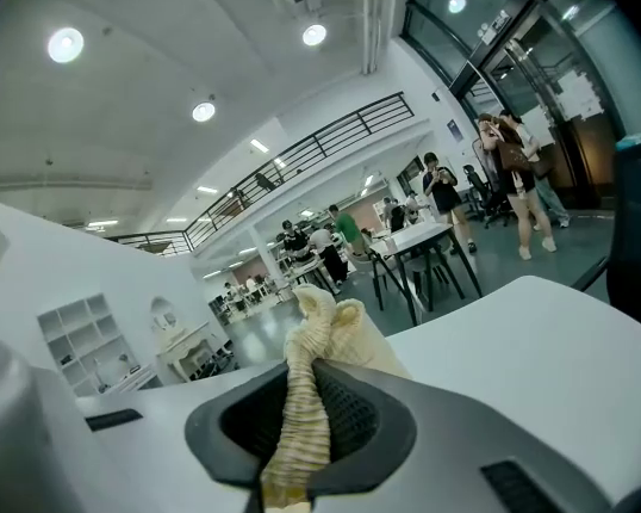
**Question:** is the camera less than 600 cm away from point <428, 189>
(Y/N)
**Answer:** Y.

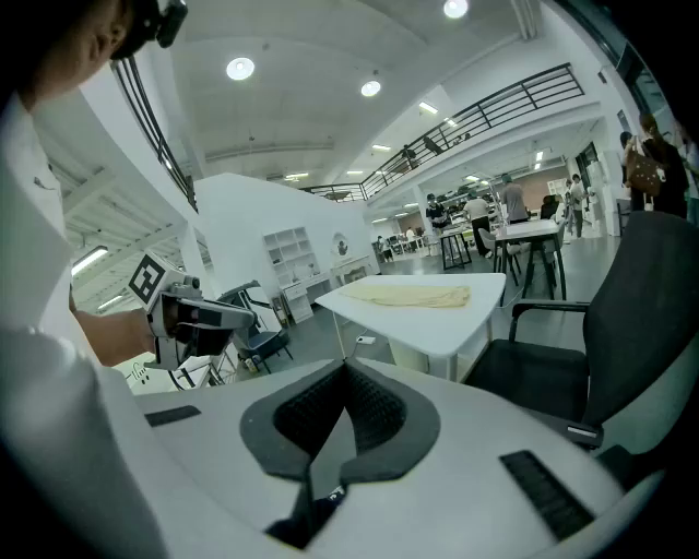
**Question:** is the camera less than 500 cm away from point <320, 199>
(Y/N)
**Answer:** Y.

